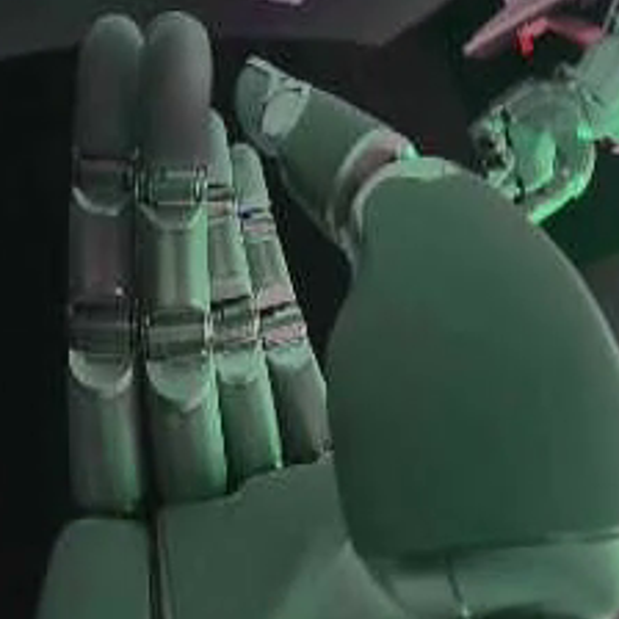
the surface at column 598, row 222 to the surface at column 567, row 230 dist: 22 cm
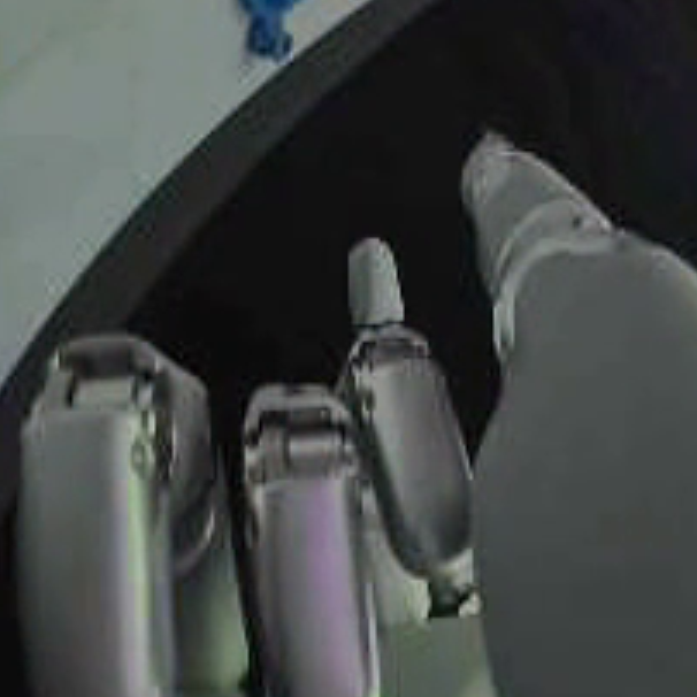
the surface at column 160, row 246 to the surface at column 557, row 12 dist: 115 cm
